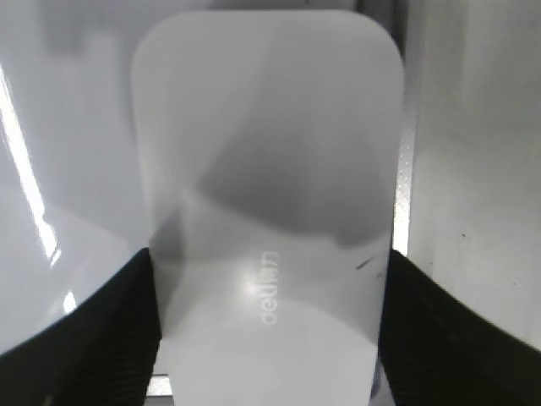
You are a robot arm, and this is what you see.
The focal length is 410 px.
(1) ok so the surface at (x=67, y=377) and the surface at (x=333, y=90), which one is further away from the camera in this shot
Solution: The surface at (x=333, y=90), it's more distant.
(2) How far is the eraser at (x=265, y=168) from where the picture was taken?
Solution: Roughly 0.097 m from the viewpoint.
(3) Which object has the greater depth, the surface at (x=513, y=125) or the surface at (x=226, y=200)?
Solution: The surface at (x=513, y=125), it's more distant.
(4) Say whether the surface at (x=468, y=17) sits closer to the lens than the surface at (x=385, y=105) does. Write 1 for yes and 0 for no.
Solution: 0
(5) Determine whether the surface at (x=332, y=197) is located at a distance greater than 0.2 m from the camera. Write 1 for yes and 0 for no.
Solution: 0
